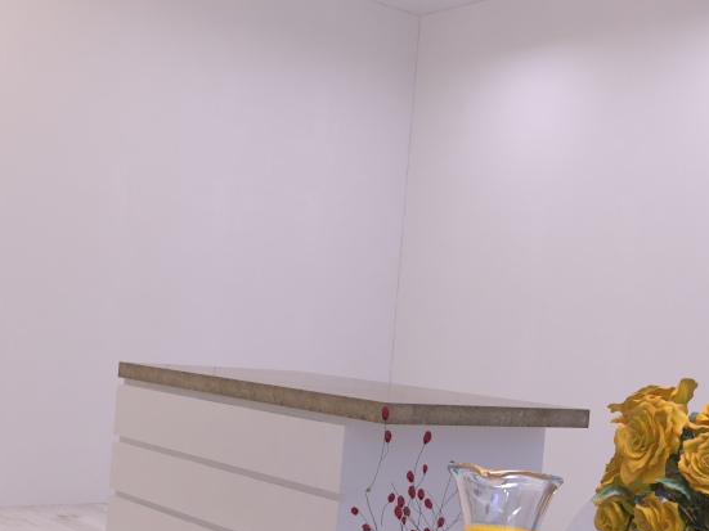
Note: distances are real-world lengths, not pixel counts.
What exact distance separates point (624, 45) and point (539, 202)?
899mm

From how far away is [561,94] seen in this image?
243 inches

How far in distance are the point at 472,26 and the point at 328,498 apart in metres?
4.69

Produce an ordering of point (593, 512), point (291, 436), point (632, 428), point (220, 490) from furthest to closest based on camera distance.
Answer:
point (220, 490) → point (291, 436) → point (593, 512) → point (632, 428)

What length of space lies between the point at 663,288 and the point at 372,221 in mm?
1924

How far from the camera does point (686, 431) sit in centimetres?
98

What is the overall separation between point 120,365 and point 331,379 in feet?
2.00

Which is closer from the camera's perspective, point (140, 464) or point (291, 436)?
point (291, 436)

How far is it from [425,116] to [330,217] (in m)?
0.89

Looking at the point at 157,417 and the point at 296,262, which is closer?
the point at 157,417

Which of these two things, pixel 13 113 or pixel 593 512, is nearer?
pixel 593 512

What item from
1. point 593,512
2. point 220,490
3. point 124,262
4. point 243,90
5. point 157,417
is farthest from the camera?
point 243,90

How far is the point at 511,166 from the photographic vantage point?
20.9ft

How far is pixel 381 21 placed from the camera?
6884mm

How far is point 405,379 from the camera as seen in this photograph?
685cm

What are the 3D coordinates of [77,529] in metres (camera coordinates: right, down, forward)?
(-1.24, 1.18, 4.98)

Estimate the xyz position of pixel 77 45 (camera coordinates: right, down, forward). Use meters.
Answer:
(-1.36, -1.08, 5.62)

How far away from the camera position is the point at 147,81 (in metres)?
5.87

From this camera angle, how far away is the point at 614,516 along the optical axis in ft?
3.19

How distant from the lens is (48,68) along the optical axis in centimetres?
552

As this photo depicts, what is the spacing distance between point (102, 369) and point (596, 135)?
278 centimetres

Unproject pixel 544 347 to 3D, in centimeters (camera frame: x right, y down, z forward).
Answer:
(100, 44, 606)

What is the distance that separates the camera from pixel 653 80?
5729 millimetres
